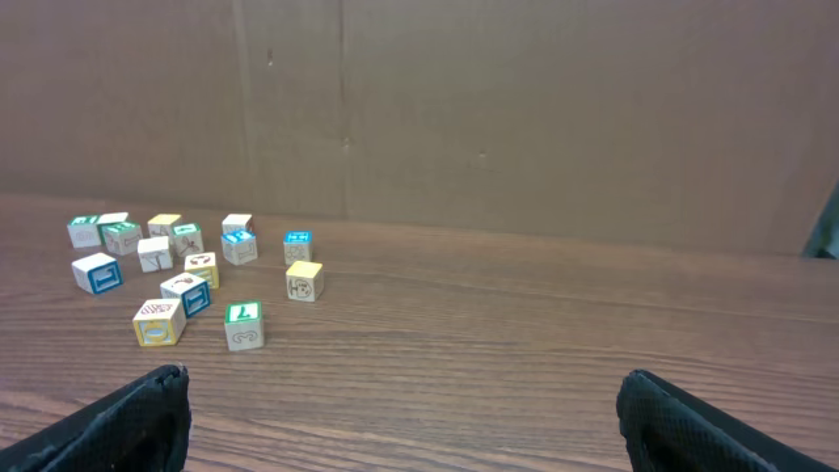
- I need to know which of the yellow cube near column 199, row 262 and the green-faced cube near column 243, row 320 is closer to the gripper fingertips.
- When the yellow cube near column 199, row 262 and the green-faced cube near column 243, row 320 are compared by distance to the fingertips, the closer is the green-faced cube.
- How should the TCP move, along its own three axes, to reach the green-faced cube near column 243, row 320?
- The fingertips will meet the green-faced cube near column 243, row 320 after a gripper-frame move of 5.9 inches to the left, 5.9 inches down and 9.0 inches forward.
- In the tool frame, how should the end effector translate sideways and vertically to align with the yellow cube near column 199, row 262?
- To line the gripper up with the yellow cube near column 199, row 262 in its own frame, it should move 9.2 inches to the left and 5.7 inches down.
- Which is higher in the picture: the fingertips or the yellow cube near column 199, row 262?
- In the picture, the yellow cube near column 199, row 262 appears higher than the fingertips.
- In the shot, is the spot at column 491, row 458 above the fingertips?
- No.
